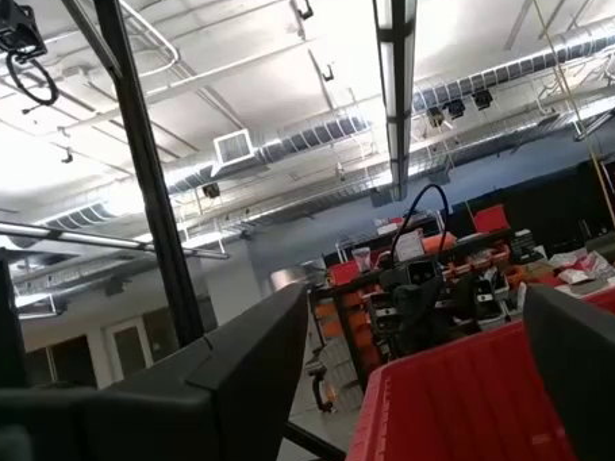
The bin at (456, 410) within 21 cm of the fingers' ends? (Y/N)
Answer:
N.
